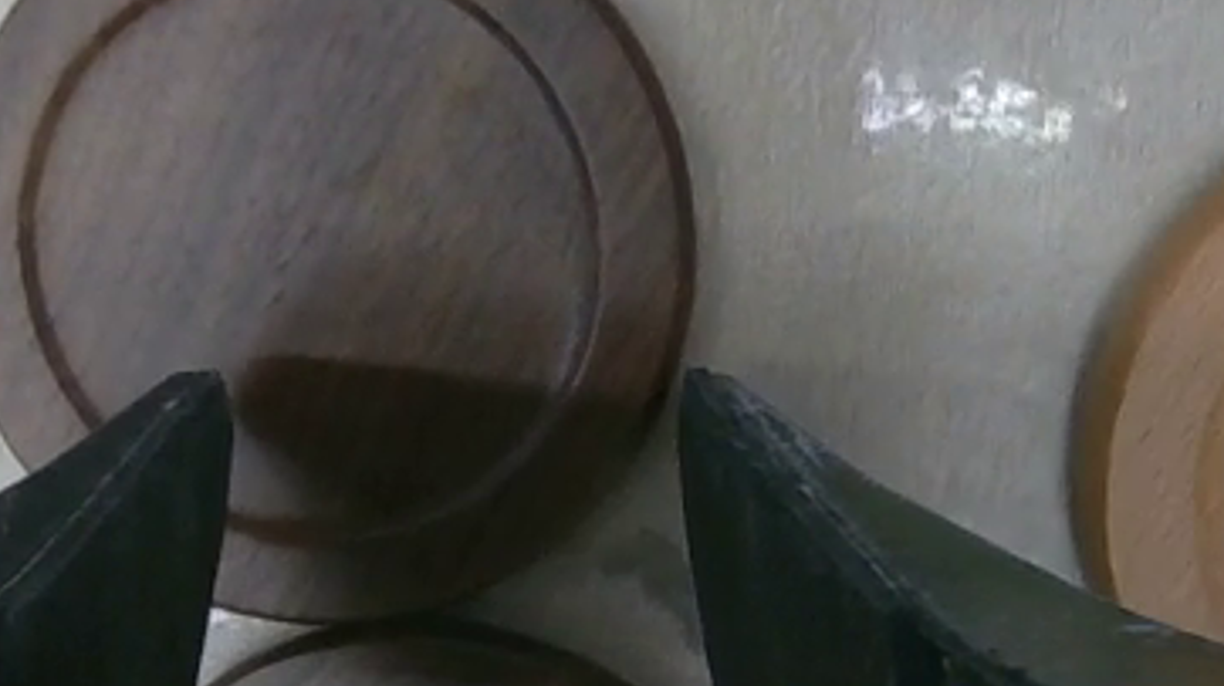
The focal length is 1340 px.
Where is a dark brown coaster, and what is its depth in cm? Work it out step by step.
Location: (312, 136)
Endpoints: (14, 7), (631, 446)
Apparent size = sqrt((631 - 14)^2 + (446 - 7)^2) = 757 px
Real size ≈ 8.9 cm
Distance from the camera = focal length * real size / apparent size = 1340 * 8.9 / 757 = 15.8 cm
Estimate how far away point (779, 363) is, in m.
0.151
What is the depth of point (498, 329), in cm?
15.3
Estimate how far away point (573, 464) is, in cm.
15.2
